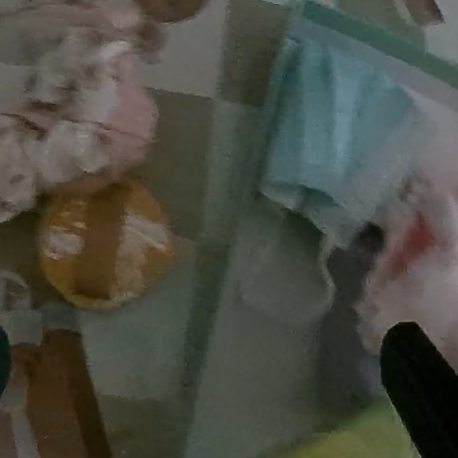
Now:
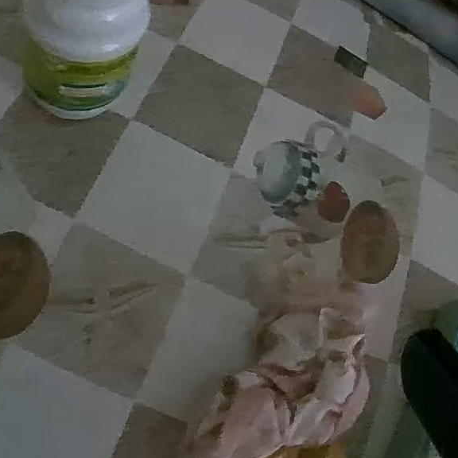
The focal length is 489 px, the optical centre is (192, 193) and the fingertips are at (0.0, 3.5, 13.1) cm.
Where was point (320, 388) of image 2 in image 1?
[74, 109]
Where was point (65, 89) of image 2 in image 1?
out of view
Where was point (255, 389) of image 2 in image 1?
[4, 129]
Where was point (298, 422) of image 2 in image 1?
[49, 150]
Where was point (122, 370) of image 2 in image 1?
out of view
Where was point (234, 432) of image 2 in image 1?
out of view
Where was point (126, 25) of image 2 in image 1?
out of view
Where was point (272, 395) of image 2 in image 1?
[20, 131]
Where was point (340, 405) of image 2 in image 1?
[106, 125]
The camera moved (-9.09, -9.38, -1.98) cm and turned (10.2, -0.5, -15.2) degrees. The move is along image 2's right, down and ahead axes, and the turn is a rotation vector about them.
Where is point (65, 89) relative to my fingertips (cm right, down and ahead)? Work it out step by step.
In image 1: out of view, so can't triangulate
Depth ≈ 22.4 cm
Right of the camera ≈ -6.0 cm
Down from the camera ≈ -5.0 cm
Offset = (right, down, depth) − fingertips = (-6.0, -5.0, 22.4) − (0.0, 3.5, 13.1) = (-6.0, -8.5, 9.3) cm
Between the fingers? no
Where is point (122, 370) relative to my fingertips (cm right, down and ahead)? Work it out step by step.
In image 1: out of view, so can't triangulate
Depth ≈ 21.1 cm
Right of the camera ≈ -3.2 cm
Down from the camera ≈ 8.1 cm
Offset = (right, down, depth) − fingertips = (-3.2, 8.1, 21.1) − (0.0, 3.5, 13.1) = (-3.2, 4.6, 8.0) cm
Between the fingers? no
